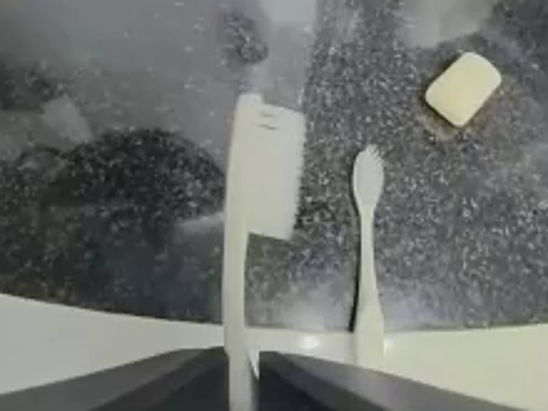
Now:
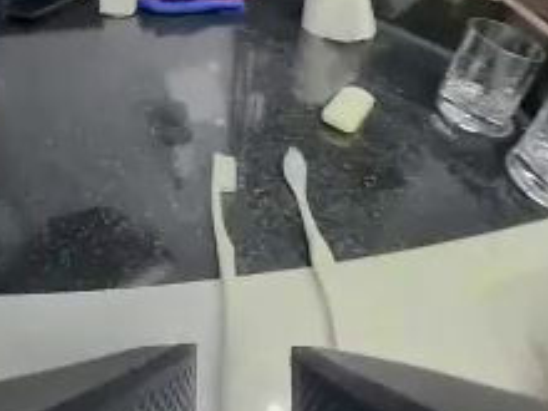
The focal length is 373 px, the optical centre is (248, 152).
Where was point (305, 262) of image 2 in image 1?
[348, 325]
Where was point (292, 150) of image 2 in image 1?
[370, 148]
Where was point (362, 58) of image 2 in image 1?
[493, 5]
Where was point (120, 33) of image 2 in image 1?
out of view
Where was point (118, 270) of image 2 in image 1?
[108, 284]
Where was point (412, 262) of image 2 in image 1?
[490, 345]
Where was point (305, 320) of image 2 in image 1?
hidden
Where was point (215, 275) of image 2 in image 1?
[226, 317]
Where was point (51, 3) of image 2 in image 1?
out of view
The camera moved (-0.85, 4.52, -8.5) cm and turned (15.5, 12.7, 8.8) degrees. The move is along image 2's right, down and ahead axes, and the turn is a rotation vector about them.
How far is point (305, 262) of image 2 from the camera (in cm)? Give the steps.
Match in image 1: (348, 325)
Lens distortion: too large to triangulate
Depth ≈ 22.7 cm
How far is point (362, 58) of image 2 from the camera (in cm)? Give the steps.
Match in image 1: (493, 5)
Lens distortion: too large to triangulate
Depth ≈ 42.2 cm
